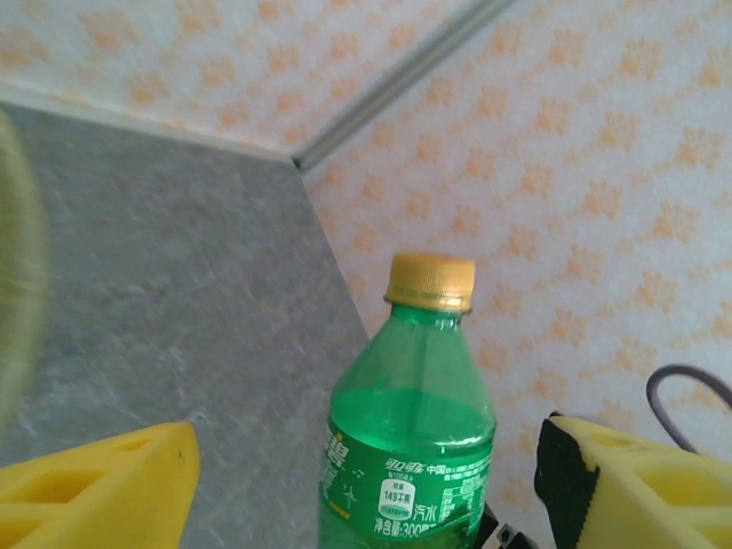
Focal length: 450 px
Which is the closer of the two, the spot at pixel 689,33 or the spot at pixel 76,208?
the spot at pixel 76,208
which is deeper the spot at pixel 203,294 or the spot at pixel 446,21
the spot at pixel 446,21
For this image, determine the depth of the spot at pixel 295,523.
0.499 m
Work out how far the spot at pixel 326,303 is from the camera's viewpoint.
0.721 m
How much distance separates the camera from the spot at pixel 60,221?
0.451 m
